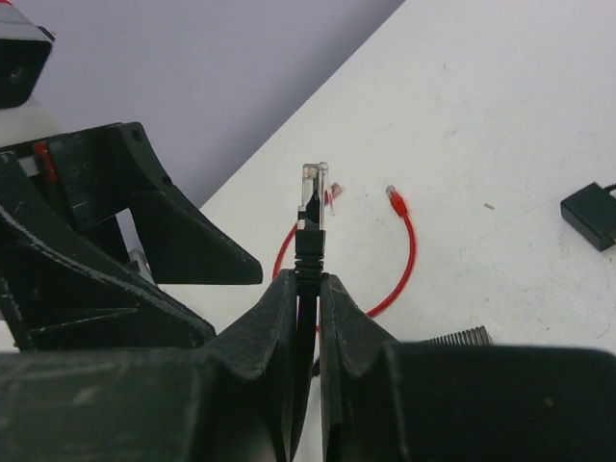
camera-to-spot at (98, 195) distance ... 229 mm
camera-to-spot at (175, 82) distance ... 629 mm
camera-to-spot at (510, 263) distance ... 382 mm
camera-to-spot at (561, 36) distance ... 502 mm
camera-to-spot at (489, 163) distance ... 455 mm
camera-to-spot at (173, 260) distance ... 255 mm
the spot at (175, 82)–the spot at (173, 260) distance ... 460 mm
